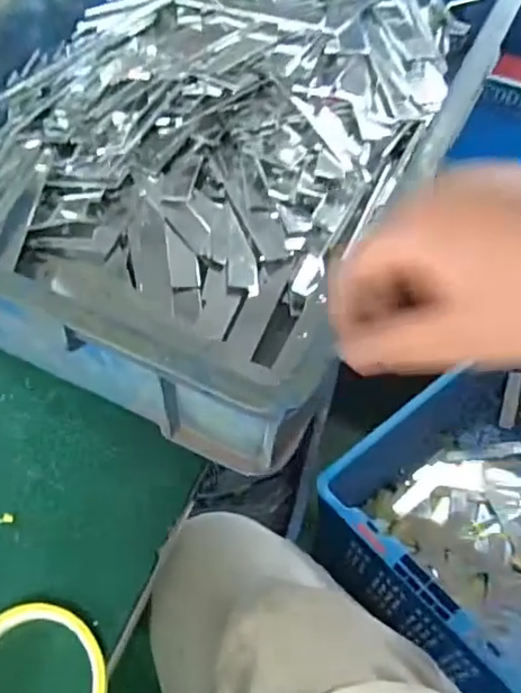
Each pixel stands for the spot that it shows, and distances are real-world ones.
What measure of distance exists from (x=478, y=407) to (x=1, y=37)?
1057mm

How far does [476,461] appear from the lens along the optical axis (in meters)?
1.246

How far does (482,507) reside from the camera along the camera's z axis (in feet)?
3.948

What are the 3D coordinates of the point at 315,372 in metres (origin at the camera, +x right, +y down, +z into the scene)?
(0.030, 0.016, 0.363)

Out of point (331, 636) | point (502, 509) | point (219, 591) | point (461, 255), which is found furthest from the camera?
point (502, 509)

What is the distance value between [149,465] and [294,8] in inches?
18.83

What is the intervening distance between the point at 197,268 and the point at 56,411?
173 millimetres

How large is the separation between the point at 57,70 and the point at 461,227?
463 mm

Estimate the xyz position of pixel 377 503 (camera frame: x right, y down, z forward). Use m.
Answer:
(0.218, 0.298, 1.215)

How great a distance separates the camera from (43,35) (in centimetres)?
64.2

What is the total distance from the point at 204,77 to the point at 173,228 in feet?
0.503

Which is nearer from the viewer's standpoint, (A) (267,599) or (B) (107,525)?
(B) (107,525)

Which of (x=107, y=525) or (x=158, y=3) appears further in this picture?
(x=158, y=3)

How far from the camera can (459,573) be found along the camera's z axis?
3.760 feet

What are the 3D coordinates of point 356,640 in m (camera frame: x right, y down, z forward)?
(0.074, 0.231, 0.495)

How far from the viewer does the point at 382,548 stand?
86.5 centimetres

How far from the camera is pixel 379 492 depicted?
1225 millimetres

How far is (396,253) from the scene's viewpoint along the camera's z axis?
0.299 m

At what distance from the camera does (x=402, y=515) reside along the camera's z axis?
1200 mm

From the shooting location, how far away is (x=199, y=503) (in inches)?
49.29

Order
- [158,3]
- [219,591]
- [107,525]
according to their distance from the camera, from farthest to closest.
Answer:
[158,3] > [219,591] > [107,525]

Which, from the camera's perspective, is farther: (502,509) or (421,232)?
(502,509)

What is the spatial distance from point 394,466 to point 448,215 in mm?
1009
